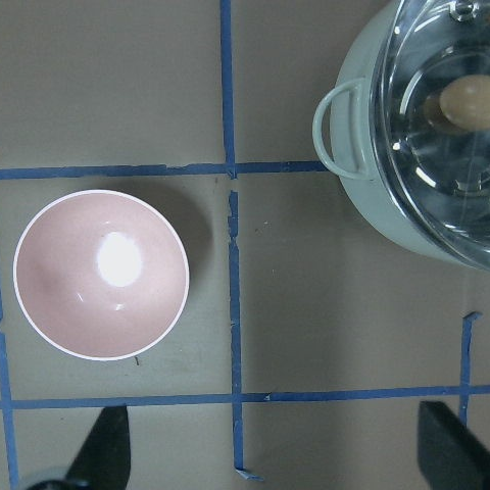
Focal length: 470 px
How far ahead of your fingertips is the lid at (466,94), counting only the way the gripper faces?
18.7 centimeters.

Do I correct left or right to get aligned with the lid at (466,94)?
Right.

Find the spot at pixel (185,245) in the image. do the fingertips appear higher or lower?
Lower.

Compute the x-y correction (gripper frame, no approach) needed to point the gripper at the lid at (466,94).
Right: 15.1 centimeters and up: 14.6 centimeters.

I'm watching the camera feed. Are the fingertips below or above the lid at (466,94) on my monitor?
Below.

